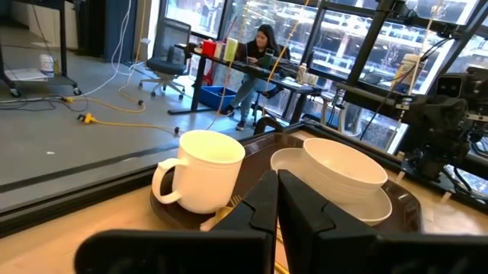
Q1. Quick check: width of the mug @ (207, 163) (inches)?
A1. 3.6 inches

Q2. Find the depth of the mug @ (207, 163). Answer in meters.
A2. 0.289 meters

